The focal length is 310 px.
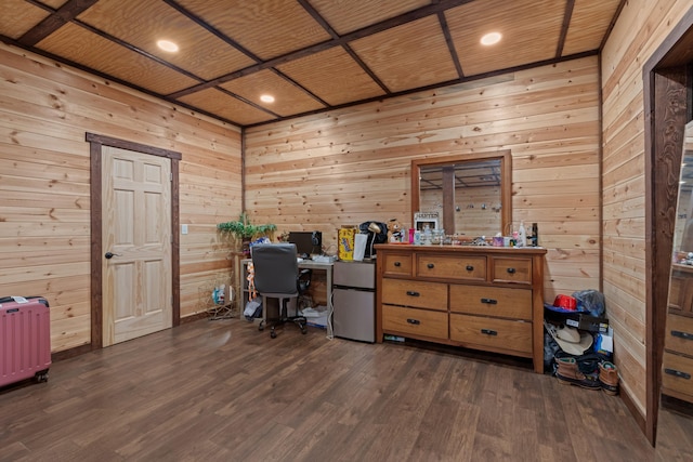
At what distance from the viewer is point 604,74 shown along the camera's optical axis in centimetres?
271

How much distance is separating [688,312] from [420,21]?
2.45 m

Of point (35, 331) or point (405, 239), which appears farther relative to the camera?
point (405, 239)

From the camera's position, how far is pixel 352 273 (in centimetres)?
342

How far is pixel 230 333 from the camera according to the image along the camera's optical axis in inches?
143

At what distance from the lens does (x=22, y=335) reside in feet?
7.95

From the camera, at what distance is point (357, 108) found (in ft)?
13.3

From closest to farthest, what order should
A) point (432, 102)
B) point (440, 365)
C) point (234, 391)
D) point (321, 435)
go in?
point (321, 435), point (234, 391), point (440, 365), point (432, 102)

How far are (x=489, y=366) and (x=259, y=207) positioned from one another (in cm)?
366

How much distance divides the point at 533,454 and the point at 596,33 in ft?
10.3

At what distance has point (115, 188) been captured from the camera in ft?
11.0

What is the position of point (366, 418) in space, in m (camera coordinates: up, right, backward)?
(-1.20, 0.13, -2.01)

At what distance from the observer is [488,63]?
10.1ft

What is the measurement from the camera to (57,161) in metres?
2.93

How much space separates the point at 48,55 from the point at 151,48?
0.98m

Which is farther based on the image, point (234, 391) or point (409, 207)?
point (409, 207)

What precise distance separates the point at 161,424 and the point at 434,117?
3668mm

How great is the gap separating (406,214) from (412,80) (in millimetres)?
1483

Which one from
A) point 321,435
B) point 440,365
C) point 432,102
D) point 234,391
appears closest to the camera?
point 321,435

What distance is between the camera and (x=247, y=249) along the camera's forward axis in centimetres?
450

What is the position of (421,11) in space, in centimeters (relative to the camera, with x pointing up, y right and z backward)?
(162, 56, -233)

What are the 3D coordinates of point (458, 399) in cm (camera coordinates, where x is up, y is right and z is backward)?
(-119, 79, -222)

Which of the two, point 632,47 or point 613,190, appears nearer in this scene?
point 632,47
